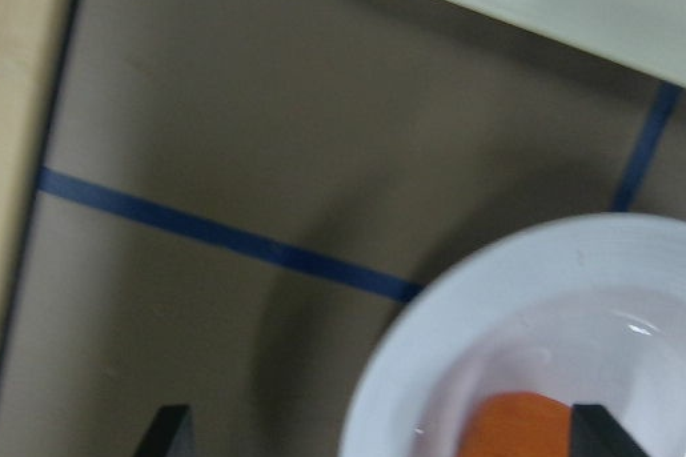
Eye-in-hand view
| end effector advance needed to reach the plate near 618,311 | 4 inches. |
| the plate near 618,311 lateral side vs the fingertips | Right. |
